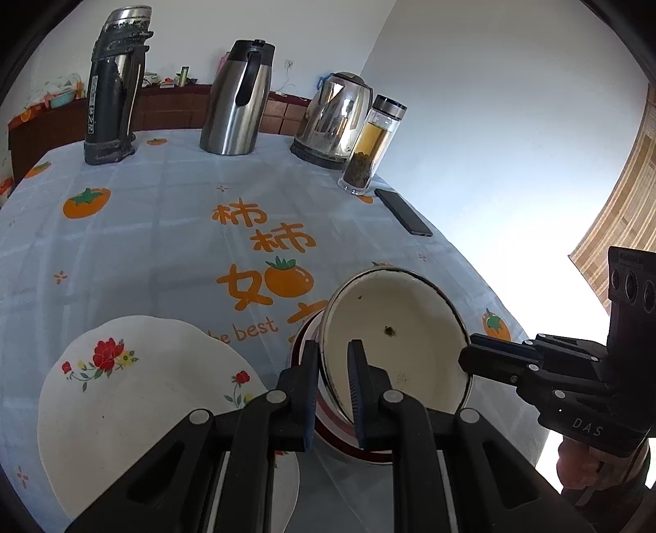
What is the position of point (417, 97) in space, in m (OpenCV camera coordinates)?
(0.700, -1.504, 1.556)

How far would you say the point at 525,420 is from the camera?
24.3 centimetres

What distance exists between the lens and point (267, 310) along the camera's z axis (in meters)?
0.234

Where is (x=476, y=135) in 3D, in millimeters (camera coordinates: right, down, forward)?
(958, -973, 1252)

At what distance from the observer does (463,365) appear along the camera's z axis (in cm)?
13.4

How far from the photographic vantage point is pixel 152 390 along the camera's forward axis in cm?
13.0

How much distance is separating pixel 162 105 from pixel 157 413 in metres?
2.162

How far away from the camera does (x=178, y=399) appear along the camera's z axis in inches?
5.36

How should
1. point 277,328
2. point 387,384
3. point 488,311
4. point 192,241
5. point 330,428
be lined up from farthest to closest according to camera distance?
point 488,311
point 192,241
point 277,328
point 330,428
point 387,384

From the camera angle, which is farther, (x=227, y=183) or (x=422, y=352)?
(x=227, y=183)

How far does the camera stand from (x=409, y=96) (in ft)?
5.291

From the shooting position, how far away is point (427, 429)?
0.061m

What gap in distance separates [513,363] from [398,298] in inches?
3.49

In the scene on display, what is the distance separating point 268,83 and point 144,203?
0.349 metres

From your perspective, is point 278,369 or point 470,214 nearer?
point 278,369

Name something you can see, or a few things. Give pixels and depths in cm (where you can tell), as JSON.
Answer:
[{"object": "red-rimmed bowl", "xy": [340, 449]}, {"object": "dark thermos", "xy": [113, 86]}, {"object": "steel carafe", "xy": [238, 99], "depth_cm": 34.0}, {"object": "glass tea bottle", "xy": [371, 148]}, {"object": "black phone", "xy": [402, 211], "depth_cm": 51.4}, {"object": "electric kettle", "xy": [334, 119], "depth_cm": 50.1}]

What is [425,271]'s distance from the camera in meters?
0.393

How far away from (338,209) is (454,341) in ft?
1.078
